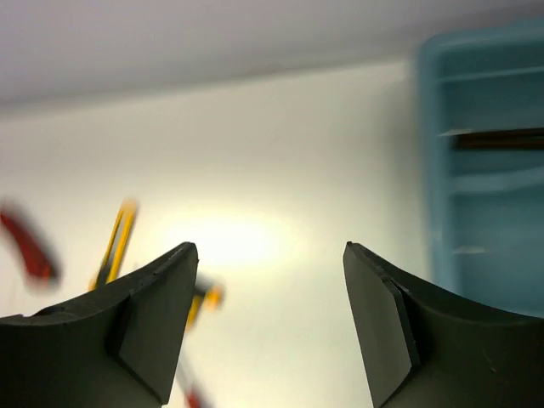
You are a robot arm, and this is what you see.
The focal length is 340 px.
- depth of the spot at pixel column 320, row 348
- That's 350 millimetres.
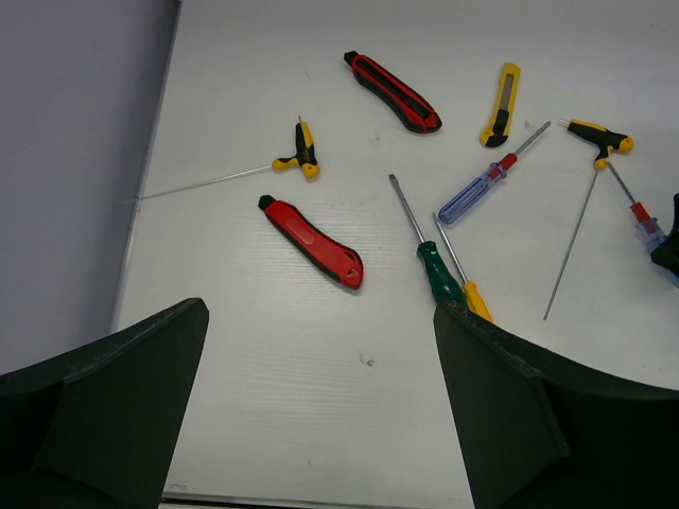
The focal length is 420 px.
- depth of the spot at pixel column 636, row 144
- That's 502 millimetres.
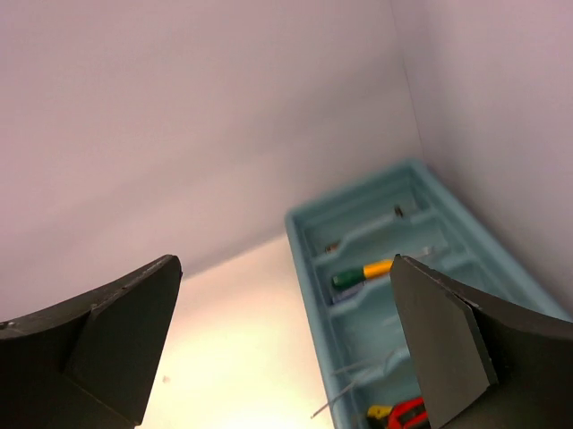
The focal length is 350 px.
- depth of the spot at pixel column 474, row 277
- That's 547 millimetres.
